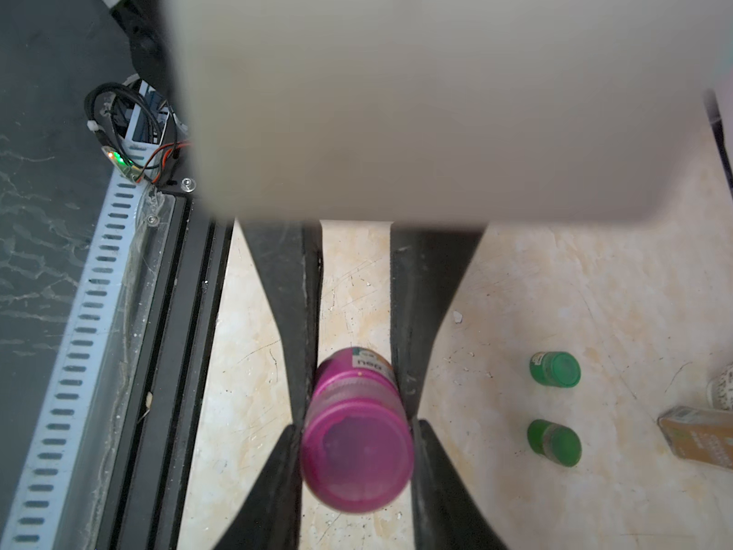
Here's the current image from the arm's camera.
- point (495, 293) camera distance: 374 mm
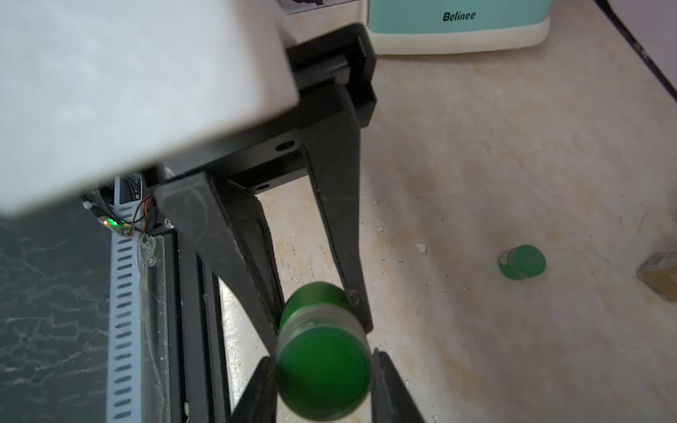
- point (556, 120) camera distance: 435 mm
